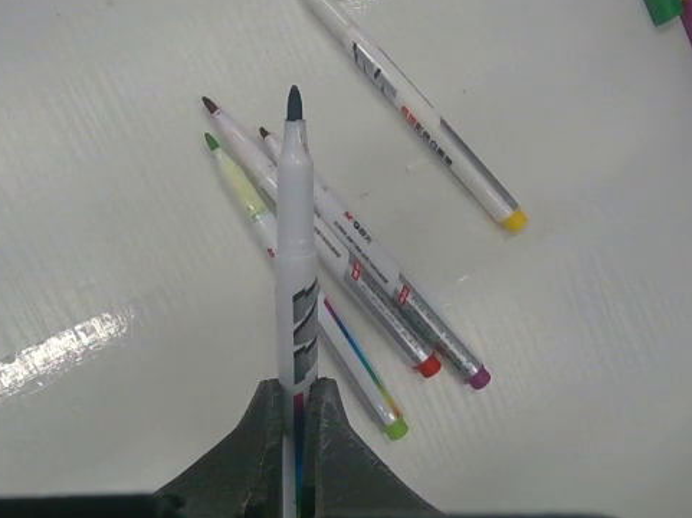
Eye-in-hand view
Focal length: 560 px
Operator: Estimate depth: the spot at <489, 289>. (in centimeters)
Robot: 23.1
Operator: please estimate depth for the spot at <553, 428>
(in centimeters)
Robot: 23.6
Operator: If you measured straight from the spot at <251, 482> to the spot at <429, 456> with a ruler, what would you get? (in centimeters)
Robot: 15.8
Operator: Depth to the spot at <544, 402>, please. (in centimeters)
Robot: 23.5
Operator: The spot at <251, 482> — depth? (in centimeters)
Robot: 7.9
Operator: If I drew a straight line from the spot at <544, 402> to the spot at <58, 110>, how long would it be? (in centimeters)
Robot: 22.0
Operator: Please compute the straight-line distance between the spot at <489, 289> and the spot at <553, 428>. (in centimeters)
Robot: 6.6
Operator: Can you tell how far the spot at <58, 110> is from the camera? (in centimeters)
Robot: 19.4
